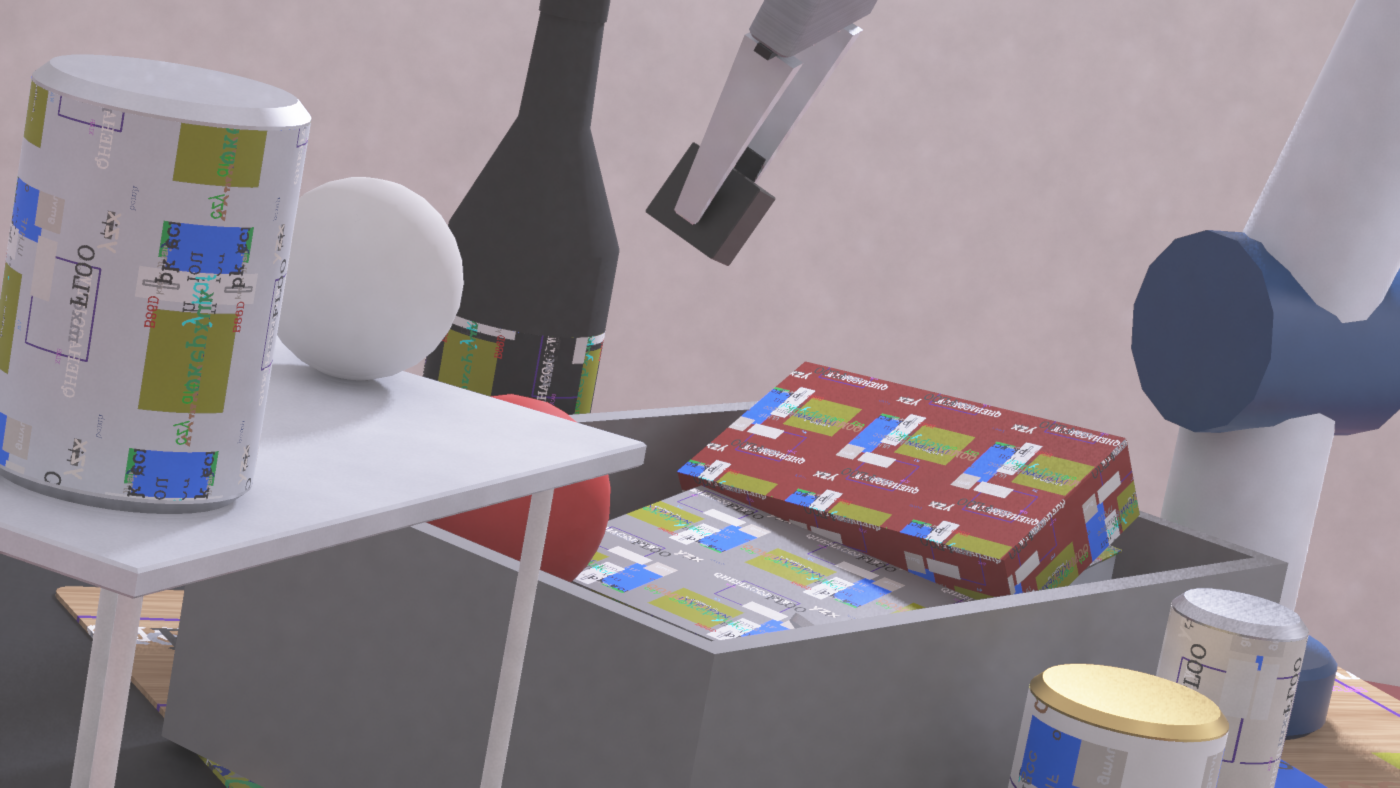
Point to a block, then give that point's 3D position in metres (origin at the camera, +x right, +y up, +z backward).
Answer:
(720,215), at (0.012, 0.102, -2.003)

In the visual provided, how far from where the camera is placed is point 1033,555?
141.8cm

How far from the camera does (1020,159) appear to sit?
4.229 meters

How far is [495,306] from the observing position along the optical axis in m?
1.511

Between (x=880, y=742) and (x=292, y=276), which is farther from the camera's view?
(x=880, y=742)

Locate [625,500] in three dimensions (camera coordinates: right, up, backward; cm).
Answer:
(-3.3, -4.7, -153.9)

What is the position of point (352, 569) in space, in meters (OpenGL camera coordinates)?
(-0.129, -0.065, -1.304)

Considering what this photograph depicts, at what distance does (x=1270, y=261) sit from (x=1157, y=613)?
264 millimetres

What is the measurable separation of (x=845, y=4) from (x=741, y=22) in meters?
2.255

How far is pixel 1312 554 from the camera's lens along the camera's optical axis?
170.79 inches

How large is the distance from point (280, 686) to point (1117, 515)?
14.25 inches

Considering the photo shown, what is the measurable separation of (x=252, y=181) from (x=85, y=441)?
3.17 inches

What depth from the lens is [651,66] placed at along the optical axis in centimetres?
419.9

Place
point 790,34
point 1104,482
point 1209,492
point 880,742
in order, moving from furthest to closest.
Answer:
1. point 790,34
2. point 1209,492
3. point 1104,482
4. point 880,742

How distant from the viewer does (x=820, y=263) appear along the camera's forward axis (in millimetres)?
4253

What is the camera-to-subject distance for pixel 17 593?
60.30 inches

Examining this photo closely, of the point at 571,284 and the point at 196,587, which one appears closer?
the point at 196,587

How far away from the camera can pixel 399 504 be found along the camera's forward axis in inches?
38.75

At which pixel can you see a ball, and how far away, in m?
(368,279), 1.089 m
